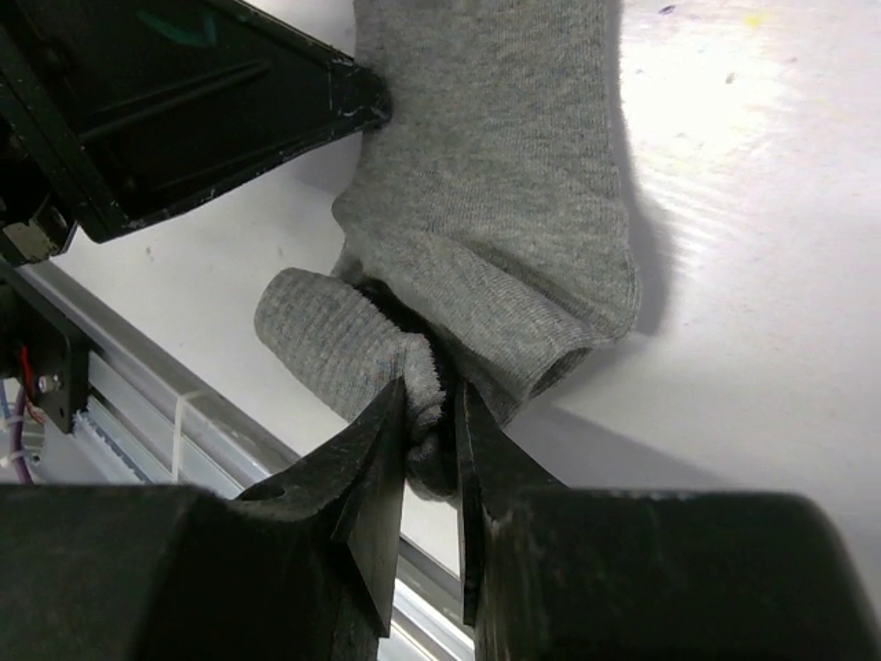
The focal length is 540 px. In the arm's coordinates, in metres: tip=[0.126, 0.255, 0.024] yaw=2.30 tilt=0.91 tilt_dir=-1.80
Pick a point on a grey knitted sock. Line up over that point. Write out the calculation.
Grey knitted sock: at (482, 207)
Spot straight below the gripper: (470, 380)
Gap right in the image ≈ 0.008 m
Gap up in the image ≈ 0.051 m
Image right, in the arm's axes = (cos(yaw), sin(yaw)) = (cos(2.30), sin(2.30)) = (-0.666, 0.746)
Image up, in the arm's axes = (-sin(yaw), cos(yaw)) = (-0.746, -0.666)
Move = gap right * image right + gap up * image up = 0.008 * (-0.666, 0.746) + 0.051 * (-0.746, -0.666) = (-0.043, -0.028) m
Goal = tip + move = (0.126, 0.255) + (-0.043, -0.028) = (0.083, 0.227) m
Length of the move = sqrt((-0.043)^2 + (-0.028)^2) = 0.051 m
Lined up already (within 0.02 m)? 0.051 >= 0.02, so no
